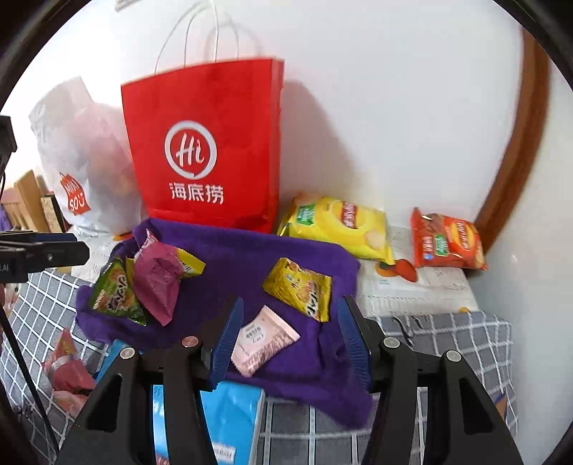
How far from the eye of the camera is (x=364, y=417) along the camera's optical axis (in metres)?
0.160

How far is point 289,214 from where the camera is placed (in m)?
0.350

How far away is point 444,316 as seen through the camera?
0.827ft

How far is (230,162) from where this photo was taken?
257 millimetres

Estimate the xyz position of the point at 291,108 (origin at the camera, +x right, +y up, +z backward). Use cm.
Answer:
(0.1, 21.5, -30.3)

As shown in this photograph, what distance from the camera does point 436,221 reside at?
1.176ft

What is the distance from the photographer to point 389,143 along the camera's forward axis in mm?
323

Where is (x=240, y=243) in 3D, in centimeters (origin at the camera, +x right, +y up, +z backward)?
(-7.4, 0.1, -32.0)

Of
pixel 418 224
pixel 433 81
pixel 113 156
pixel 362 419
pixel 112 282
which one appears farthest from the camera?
pixel 418 224

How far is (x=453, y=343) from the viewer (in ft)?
0.731

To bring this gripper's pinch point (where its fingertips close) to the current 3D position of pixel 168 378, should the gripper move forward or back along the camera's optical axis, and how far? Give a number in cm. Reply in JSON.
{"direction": "back", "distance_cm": 8.0}

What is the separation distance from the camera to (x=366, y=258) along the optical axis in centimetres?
33.4

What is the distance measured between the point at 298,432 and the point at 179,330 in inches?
6.83

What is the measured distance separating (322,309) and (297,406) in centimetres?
11.9

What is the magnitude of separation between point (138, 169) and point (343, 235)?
342mm

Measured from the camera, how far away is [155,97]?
19.8cm

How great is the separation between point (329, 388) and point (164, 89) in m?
0.374

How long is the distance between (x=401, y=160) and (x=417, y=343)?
0.983ft

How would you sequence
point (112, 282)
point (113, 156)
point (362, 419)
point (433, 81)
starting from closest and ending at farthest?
1. point (362, 419)
2. point (112, 282)
3. point (433, 81)
4. point (113, 156)

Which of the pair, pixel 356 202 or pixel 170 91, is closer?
pixel 170 91

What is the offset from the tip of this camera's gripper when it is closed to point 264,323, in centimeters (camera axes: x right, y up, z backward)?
(-2.9, -5.0, -9.8)

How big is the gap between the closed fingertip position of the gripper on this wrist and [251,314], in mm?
142

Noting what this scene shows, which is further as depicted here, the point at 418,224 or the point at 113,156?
the point at 418,224

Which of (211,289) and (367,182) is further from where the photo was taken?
(367,182)

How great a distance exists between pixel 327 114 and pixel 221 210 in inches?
8.79

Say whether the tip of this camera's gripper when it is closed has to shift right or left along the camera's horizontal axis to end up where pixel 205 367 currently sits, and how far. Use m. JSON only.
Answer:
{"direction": "left", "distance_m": 0.029}

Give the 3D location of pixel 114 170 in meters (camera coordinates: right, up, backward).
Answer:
(-0.303, 0.126, -0.274)
